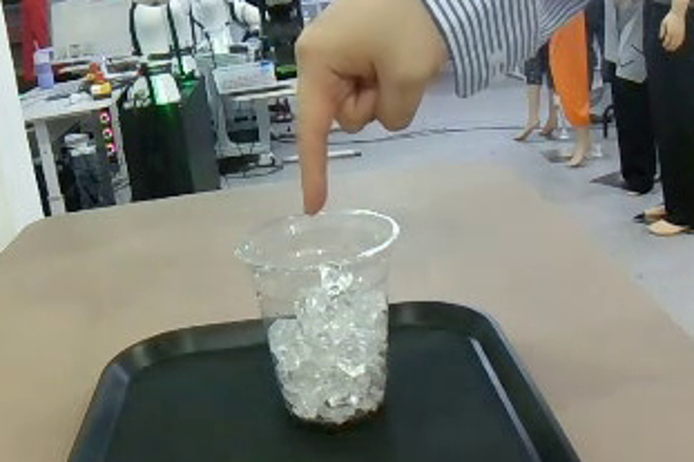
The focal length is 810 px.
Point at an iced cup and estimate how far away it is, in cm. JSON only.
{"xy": [317, 268], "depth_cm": 40.0}
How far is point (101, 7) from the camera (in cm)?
367.2
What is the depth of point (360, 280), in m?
0.411
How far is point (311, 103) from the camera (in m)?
0.409
